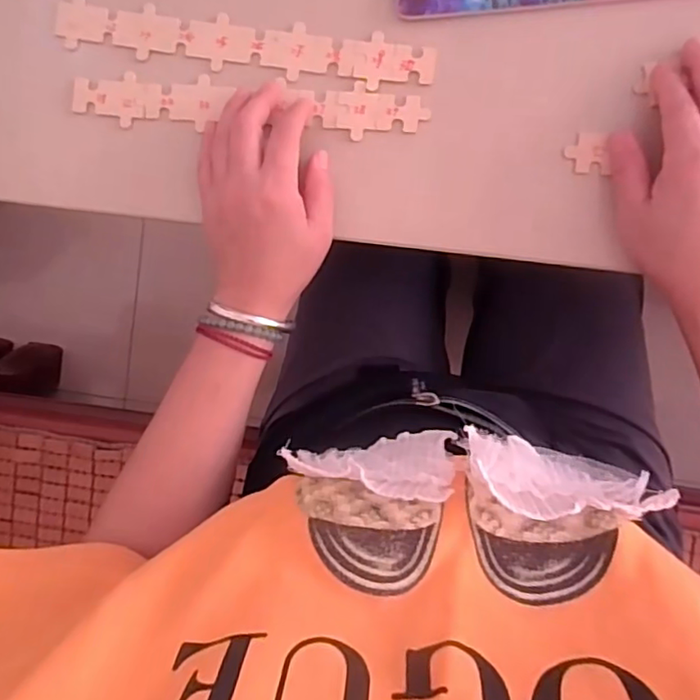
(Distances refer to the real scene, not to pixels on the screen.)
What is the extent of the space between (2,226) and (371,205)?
0.892m

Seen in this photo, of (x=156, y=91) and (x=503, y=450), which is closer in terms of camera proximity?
(x=503, y=450)

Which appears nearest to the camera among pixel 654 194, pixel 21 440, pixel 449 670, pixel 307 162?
pixel 449 670

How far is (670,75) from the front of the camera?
0.339 m

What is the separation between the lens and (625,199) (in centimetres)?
34.3

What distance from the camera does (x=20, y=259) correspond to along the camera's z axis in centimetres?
101.9

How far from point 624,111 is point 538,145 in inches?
2.19

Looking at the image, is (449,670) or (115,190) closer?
(449,670)

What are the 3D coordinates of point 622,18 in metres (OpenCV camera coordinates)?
(0.172, -0.211, 0.350)

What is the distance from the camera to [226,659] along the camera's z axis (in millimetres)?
218

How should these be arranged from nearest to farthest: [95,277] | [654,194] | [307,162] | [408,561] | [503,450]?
[408,561] < [503,450] < [654,194] < [307,162] < [95,277]

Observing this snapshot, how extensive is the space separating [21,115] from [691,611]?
0.476 meters

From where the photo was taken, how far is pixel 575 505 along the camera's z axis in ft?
0.813

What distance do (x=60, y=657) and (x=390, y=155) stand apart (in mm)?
320

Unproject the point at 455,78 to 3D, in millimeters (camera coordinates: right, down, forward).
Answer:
(69, -180, 366)

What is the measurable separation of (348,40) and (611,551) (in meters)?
0.332

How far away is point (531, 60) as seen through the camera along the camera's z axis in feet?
1.169

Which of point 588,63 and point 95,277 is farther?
point 95,277

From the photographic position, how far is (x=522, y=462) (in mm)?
278

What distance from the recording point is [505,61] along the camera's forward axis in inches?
14.14

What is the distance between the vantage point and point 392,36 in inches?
14.36

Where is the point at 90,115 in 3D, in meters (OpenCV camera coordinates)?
(-0.186, -0.169, 0.393)

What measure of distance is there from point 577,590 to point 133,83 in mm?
403
